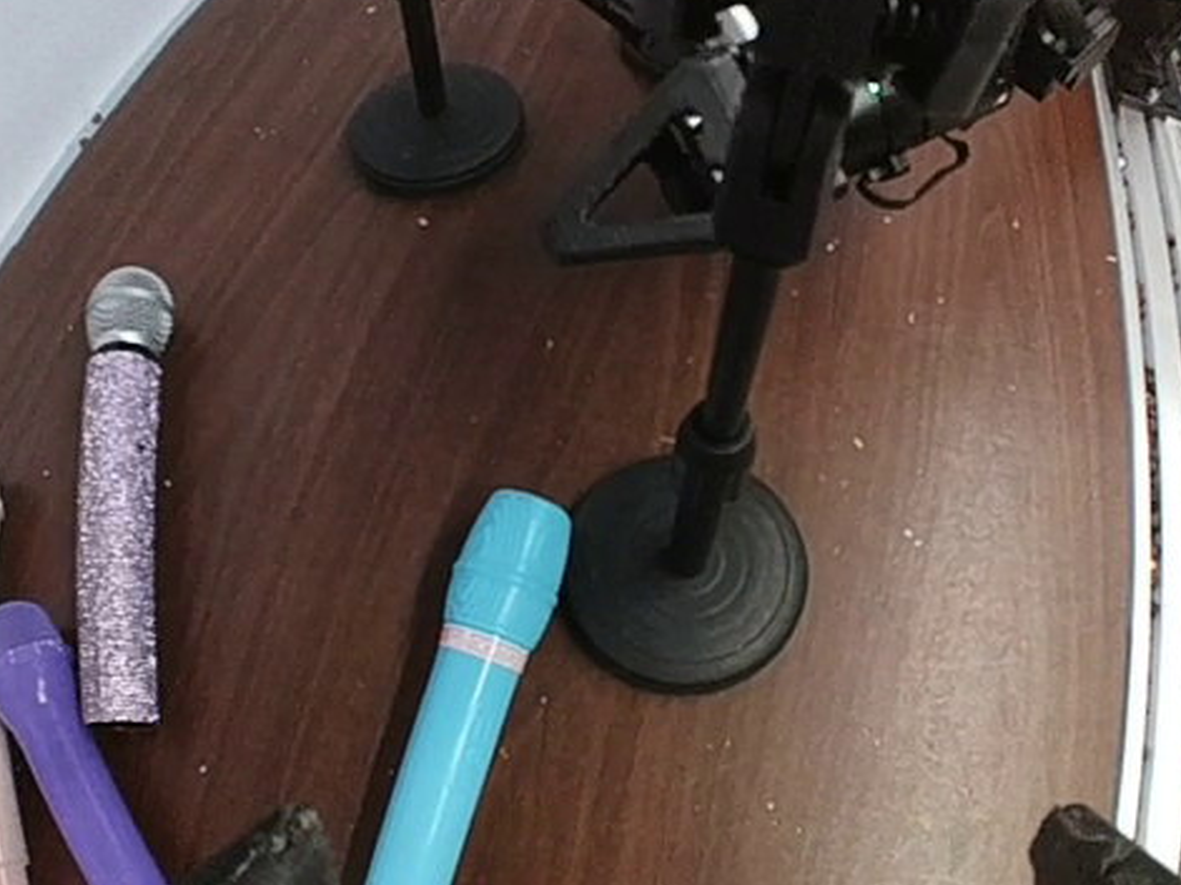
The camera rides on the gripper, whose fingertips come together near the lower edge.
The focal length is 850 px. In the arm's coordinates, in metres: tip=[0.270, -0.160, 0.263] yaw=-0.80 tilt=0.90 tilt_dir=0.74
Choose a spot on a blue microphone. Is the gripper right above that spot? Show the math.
Blue microphone: at (512, 560)
Where the gripper would land: (661, 841)
Error right in the picture ~ -0.062 m
Error up in the picture ~ 0.109 m
Picture right, in the arm's axes = (cos(yaw), sin(yaw)) = (cos(-0.80), sin(-0.80)) = (0.697, -0.717)
Picture up, in the arm's axes = (-sin(yaw), cos(yaw)) = (0.717, 0.697)
Move = error right * picture right + error up * picture up = -0.062 * (0.697, -0.717) + 0.109 * (0.717, 0.697) = (0.035, 0.120) m
Goal = tip + move = (0.270, -0.160) + (0.035, 0.120) = (0.305, -0.040) m
Distance to move = sqrt(0.035**2 + 0.120**2) = 0.125 m
Lined up (within 0.02 m)? 0.125 >= 0.02, so no
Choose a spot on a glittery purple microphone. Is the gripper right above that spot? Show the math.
Glittery purple microphone: at (129, 309)
Where the gripper would land: (661, 841)
Error right in the picture ~ -0.273 m
Error up in the picture ~ 0.224 m
Picture right, in the arm's axes = (cos(yaw), sin(yaw)) = (cos(-0.80), sin(-0.80)) = (0.697, -0.717)
Picture up, in the arm's axes = (-sin(yaw), cos(yaw)) = (0.717, 0.697)
Move = error right * picture right + error up * picture up = -0.273 * (0.697, -0.717) + 0.224 * (0.717, 0.697) = (-0.030, 0.352) m
Goal = tip + move = (0.270, -0.160) + (-0.030, 0.352) = (0.240, 0.192) m
Distance to move = sqrt((-0.030)**2 + 0.352**2) = 0.353 m
Lined up (within 0.02 m)? 0.353 >= 0.02, so no
